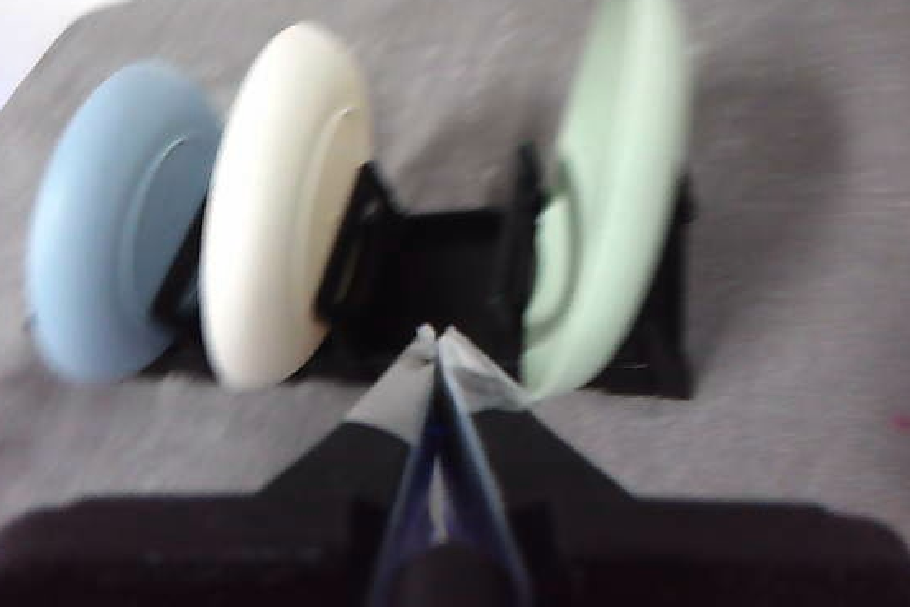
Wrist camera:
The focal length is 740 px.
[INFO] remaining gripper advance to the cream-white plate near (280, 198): 199 mm
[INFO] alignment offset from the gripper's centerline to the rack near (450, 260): 7 mm to the right / 127 mm down
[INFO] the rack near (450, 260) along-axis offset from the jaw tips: 320 mm
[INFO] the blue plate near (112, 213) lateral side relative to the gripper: left
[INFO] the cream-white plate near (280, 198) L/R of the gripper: left
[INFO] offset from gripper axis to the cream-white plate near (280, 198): 70 mm to the left / 40 mm down
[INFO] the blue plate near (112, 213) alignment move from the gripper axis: 175 mm to the left / 73 mm down
